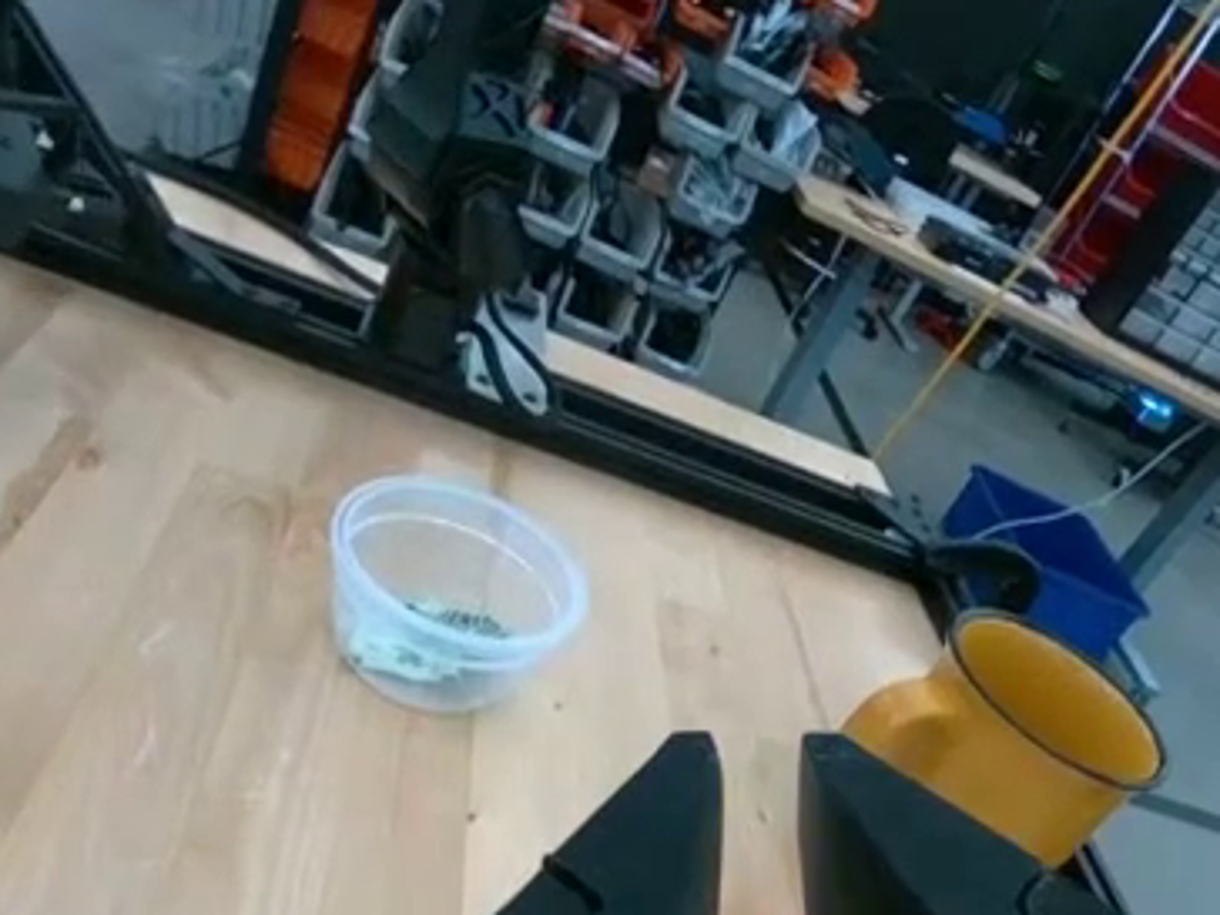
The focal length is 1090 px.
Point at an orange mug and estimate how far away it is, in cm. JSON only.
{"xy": [1013, 728], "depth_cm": 44.1}
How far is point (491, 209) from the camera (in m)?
0.556
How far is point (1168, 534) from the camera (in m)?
2.935
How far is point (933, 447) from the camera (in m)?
3.546
